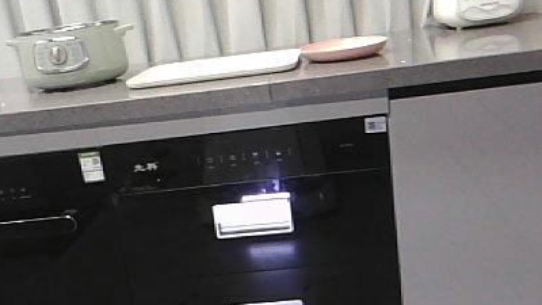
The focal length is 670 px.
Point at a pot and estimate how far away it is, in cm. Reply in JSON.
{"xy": [71, 56], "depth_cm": 151.4}
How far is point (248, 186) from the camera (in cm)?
139.0
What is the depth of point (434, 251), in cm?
140.4
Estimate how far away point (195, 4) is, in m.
1.876
